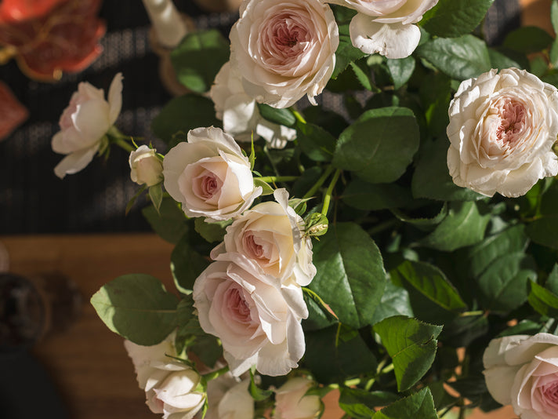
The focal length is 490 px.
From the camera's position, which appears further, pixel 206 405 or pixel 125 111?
pixel 125 111

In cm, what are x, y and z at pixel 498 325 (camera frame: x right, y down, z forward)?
(17, 9, 37)

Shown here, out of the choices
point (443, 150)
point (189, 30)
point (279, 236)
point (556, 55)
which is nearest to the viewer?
point (279, 236)

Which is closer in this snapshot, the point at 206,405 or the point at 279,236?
the point at 279,236

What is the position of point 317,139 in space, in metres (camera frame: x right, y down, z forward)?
(0.02, -0.04, 0.31)

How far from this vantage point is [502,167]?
0.24m

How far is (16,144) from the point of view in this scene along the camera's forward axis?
2.24 feet

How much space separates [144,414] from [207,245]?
370mm

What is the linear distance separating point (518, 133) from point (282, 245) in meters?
0.13

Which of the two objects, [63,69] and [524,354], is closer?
[524,354]

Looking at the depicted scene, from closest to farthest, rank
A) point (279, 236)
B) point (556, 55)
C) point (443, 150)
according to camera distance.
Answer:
point (279, 236) → point (443, 150) → point (556, 55)

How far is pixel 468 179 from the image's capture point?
250 millimetres

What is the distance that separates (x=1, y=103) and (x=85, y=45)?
0.14 metres

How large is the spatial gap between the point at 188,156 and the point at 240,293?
0.07 m

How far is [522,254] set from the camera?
0.35 m

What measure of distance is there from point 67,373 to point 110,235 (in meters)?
0.19

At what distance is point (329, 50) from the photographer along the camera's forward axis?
0.80 feet

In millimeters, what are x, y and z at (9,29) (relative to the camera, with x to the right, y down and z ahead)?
(-362, -241, 665)

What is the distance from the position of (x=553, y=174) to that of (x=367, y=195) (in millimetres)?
106

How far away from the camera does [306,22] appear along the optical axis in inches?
9.7

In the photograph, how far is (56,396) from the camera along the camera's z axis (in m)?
0.62

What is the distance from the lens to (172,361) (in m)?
0.31

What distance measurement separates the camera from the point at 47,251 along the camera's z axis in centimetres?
66
